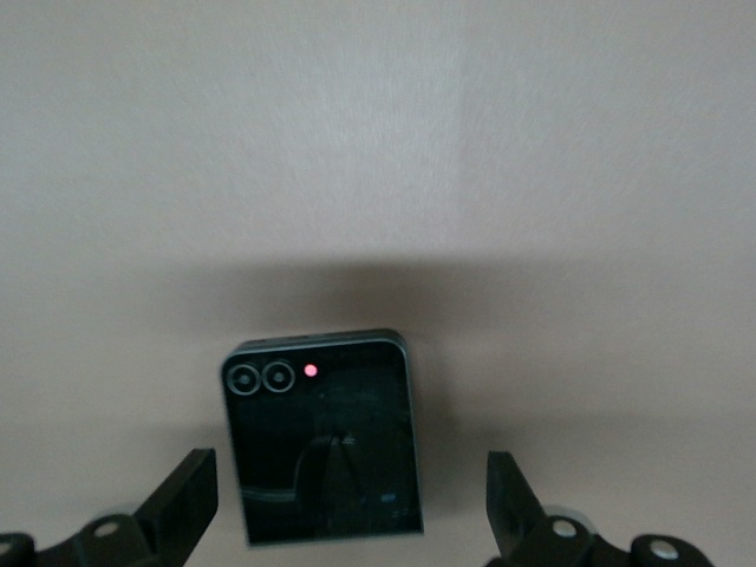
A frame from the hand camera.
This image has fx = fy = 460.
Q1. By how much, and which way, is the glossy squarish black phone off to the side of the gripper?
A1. left 1.2 centimetres

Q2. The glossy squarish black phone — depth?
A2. about 16.8 centimetres

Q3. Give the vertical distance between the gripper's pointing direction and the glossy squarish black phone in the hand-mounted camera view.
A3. up 0.7 centimetres

